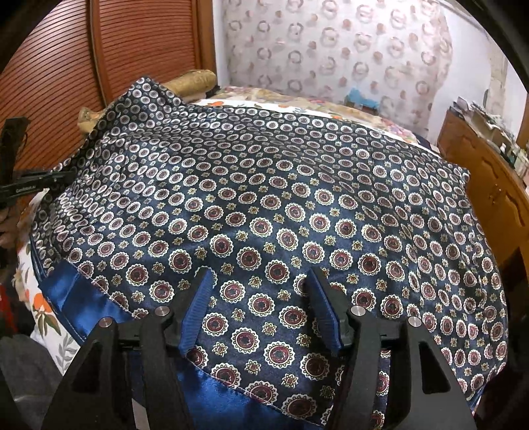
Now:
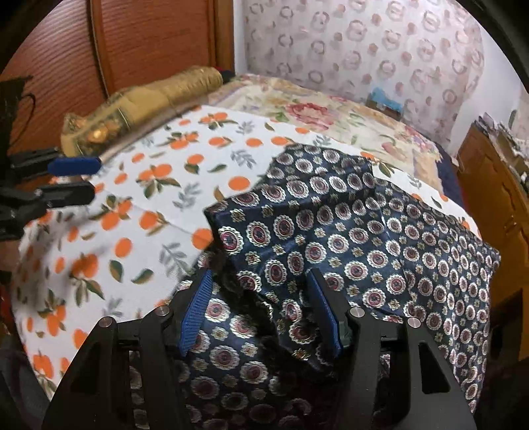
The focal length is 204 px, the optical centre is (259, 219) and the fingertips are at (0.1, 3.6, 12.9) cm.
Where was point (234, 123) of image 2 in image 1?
[230, 107]
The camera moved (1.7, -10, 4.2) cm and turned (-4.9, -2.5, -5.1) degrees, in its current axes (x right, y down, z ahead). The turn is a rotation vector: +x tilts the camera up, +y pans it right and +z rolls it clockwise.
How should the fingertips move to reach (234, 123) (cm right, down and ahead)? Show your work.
In image 1: (230, 107)
Lens distortion: too large to triangulate
Estimated depth: about 28.1 cm
Right of the camera: about -3.7 cm
Down from the camera: about -14.4 cm
From the fingertips = (right, down, depth) - fingertips = (-3.7, -14.4, 28.1) - (0.1, 3.6, 12.9) = (-3.8, -18.0, 15.2) cm
Between the fingers? no
